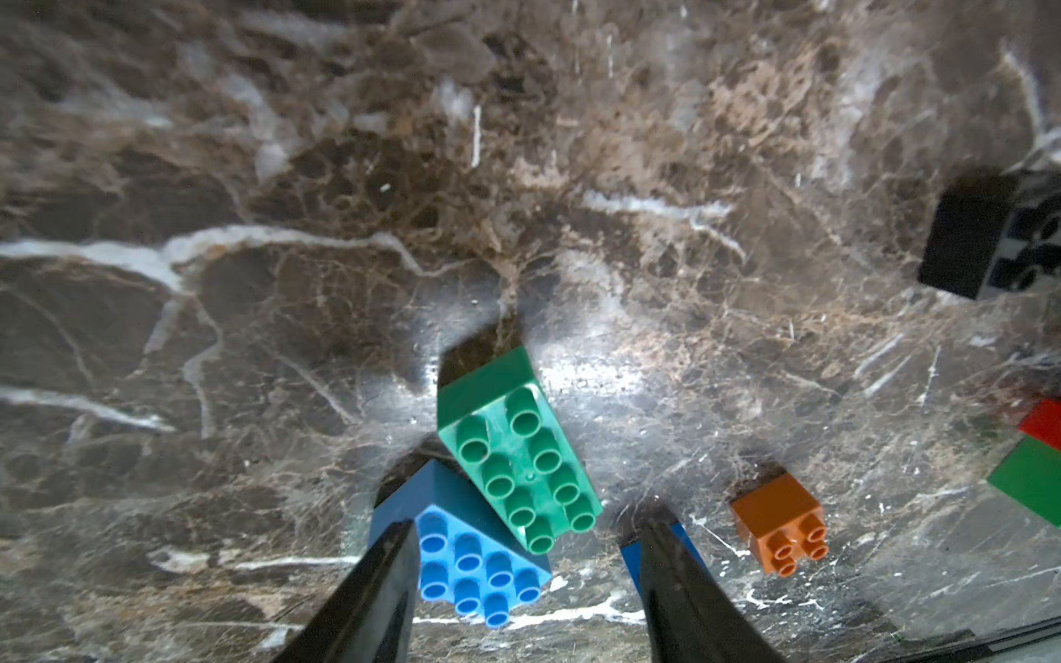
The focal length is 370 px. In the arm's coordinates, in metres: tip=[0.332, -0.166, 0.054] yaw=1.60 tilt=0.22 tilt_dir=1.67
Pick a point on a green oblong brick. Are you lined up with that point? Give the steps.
Green oblong brick: at (518, 459)
Where the gripper would land: (512, 480)
Gap right in the picture ≈ 0.002 m
Gap up in the picture ≈ 0.006 m
Picture right, in the arm's axes = (cos(yaw), sin(yaw)) = (cos(1.60), sin(1.60)) = (-0.029, 1.000)
Picture up, in the arm's axes = (-sin(yaw), cos(yaw)) = (-1.000, -0.029)
Move = gap right · picture right + gap up · picture up = 0.002 · (-0.029, 1.000) + 0.006 · (-1.000, -0.029) = (-0.006, 0.002) m
Goal = tip + move = (0.332, -0.166) + (-0.006, 0.002) = (0.326, -0.164) m
Length of the move = √((-0.006)² + 0.002²) = 0.006 m
Lined up (within 0.02 m)? 0.006 < 0.02, so yes
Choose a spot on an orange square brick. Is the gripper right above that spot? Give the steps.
Orange square brick: at (780, 523)
Where the gripper would land: (512, 480)
Gap right in the picture ≈ 0.121 m
Gap up in the picture ≈ -0.058 m
Picture right, in the arm's axes = (cos(yaw), sin(yaw)) = (cos(1.60), sin(1.60)) = (-0.029, 1.000)
Picture up, in the arm's axes = (-sin(yaw), cos(yaw)) = (-1.000, -0.029)
Move = gap right · picture right + gap up · picture up = 0.121 · (-0.029, 1.000) + (-0.058) · (-1.000, -0.029) = (0.054, 0.123) m
Goal = tip + move = (0.332, -0.166) + (0.054, 0.123) = (0.386, -0.043) m
Length of the move = √(0.054² + 0.123²) = 0.134 m
Lined up (within 0.02 m)? 0.134 ≥ 0.02, so no
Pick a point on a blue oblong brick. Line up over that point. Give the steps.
Blue oblong brick: at (476, 567)
Where the gripper would land: (512, 480)
Gap right in the picture ≈ -0.013 m
Gap up in the picture ≈ -0.034 m
Picture right, in the arm's axes = (cos(yaw), sin(yaw)) = (cos(1.60), sin(1.60)) = (-0.029, 1.000)
Picture up, in the arm's axes = (-sin(yaw), cos(yaw)) = (-1.000, -0.029)
Move = gap right · picture right + gap up · picture up = -0.013 · (-0.029, 1.000) + (-0.034) · (-1.000, -0.029) = (0.034, -0.012) m
Goal = tip + move = (0.332, -0.166) + (0.034, -0.012) = (0.366, -0.178) m
Length of the move = √(0.034² + (-0.012)²) = 0.036 m
Lined up before the move (within 0.02 m)? 0.036 ≥ 0.02, so no
